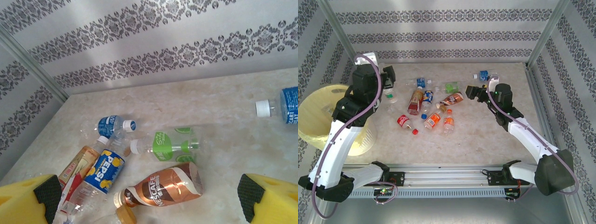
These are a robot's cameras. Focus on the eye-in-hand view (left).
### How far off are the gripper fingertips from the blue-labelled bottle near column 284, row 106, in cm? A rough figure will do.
Right now, the blue-labelled bottle near column 284, row 106 is 31cm from the gripper tips.

